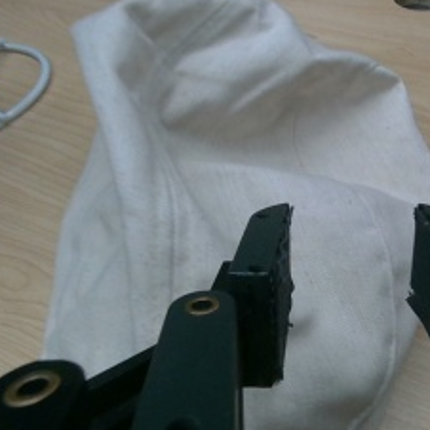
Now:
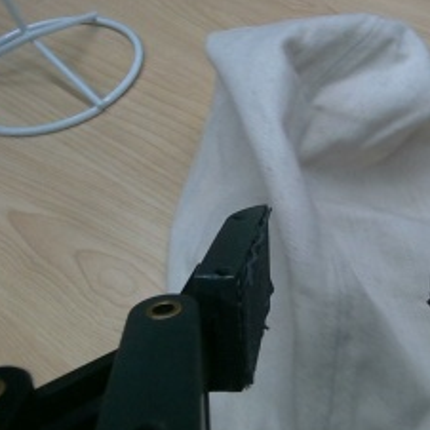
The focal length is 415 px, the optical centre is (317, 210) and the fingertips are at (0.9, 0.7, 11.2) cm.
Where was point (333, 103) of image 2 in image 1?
[195, 68]
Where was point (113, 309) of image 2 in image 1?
[2, 304]
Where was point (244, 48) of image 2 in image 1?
[92, 16]
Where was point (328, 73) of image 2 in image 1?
[187, 40]
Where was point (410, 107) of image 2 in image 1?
[273, 67]
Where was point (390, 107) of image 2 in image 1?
[253, 68]
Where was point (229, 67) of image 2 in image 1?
[77, 33]
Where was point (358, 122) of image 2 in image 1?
[221, 84]
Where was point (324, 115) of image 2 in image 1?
[187, 79]
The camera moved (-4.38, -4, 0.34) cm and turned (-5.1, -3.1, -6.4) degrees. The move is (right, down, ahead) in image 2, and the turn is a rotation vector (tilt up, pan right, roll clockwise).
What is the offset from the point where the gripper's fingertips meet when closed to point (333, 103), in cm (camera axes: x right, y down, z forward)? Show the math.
In image 1: (195, 68)
Lens distortion: small
Without the rotation = (195, 68) rotated by (5.1, 3.1, 6.4) degrees = (234, 16)
Shift in x = 234 − 333 = -99 px
Pixels from centre = 234 − 317 = -83 px
Depth = (focal length × move right − pixels from centre × move ahead) / shift = (415 × (-4.38) − (-83) × 0.34) / (-99) = (-1817.7 − (-28.22)) / (-99) = -1789.48 / (-99) = 18.1 cm
Right of the camera = (x − centre x) × depth / focal length = (333 − 317) × 18.1 / 415 = 0.7 cm
Down from the camera = (y − centre y) × depth / focal length = (103 − 210) × 18.1 / 415 = -4.7 cm
Offset = (right, down, depth) − fingertips = (0.7, -4.7, 18.1) − (0.9, 0.7, 11.2) = (-0.2, -5.4, 6.9) cm
Between the fingers? no
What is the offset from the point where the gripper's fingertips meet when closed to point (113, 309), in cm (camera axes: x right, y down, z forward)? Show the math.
In image 1: (2, 304)
Lens distortion: small
Without the rotation = (2, 304) rotated by (5.1, 3.1, 6.4) degrees = (33, 231)
Shift in x = 33 − 113 = -80 px
Pixels from centre = 33 − 317 = -284 px
Depth = (focal length × move right − pixels from centre × move ahead) / shift = (415 × (-4.38) − (-284) × 0.34) / (-80) = (-1817.7 − (-96.56)) / (-80) = -1721.14 / (-80) = 21.5 cm
Right of the camera = (x − centre x) × depth / focal length = (113 − 317) × 21.5 / 415 = -10.6 cm
Down from the camera = (y − centre y) × depth / focal length = (309 − 210) × 21.5 / 415 = 5.1 cm
Offset = (right, down, depth) − fingertips = (-10.6, 5.1, 21.5) − (0.9, 0.7, 11.2) = (-11.5, 4.4, 10.3) cm
Between the fingers? no
